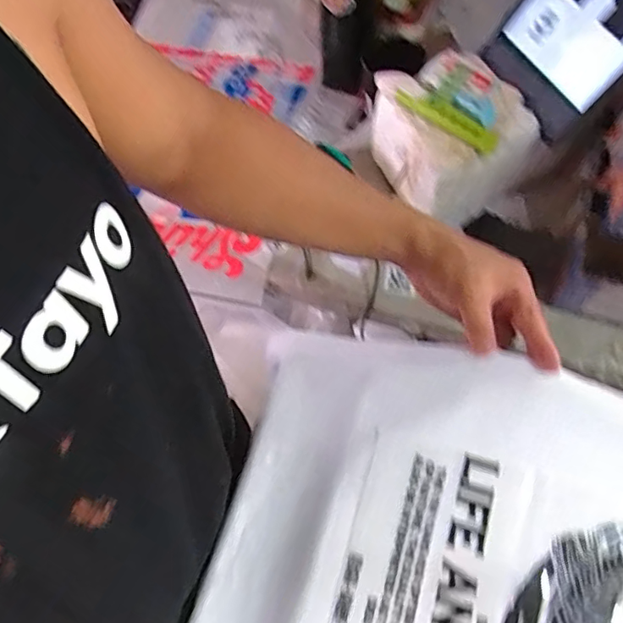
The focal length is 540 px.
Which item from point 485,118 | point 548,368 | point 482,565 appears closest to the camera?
point 482,565

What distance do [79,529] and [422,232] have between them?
1.073 feet

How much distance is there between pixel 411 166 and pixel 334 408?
340 millimetres

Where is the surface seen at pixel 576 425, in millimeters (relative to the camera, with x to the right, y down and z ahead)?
(215, 93, 433)

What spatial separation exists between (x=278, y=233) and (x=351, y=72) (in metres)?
0.417

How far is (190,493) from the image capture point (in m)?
0.338

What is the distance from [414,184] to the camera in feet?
2.198

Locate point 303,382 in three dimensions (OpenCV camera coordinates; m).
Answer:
(-0.007, 0.064, 0.476)

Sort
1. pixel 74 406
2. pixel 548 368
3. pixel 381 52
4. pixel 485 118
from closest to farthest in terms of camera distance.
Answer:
pixel 74 406 → pixel 548 368 → pixel 485 118 → pixel 381 52

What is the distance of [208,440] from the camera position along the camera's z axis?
13.92 inches

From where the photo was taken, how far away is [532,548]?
15.73 inches

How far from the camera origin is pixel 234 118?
39.7cm

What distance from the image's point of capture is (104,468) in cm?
25.2

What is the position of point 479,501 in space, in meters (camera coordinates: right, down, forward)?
(0.132, 0.150, 0.414)

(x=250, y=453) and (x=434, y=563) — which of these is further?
(x=250, y=453)

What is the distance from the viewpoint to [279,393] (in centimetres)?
47.3

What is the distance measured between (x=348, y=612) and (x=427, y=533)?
8.4cm

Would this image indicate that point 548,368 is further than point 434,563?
Yes

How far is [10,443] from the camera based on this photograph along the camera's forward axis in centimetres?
20.2

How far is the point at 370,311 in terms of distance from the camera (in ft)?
2.145

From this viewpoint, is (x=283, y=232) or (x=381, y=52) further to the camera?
(x=381, y=52)

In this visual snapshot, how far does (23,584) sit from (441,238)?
0.362 m

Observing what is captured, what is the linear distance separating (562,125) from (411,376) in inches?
14.86
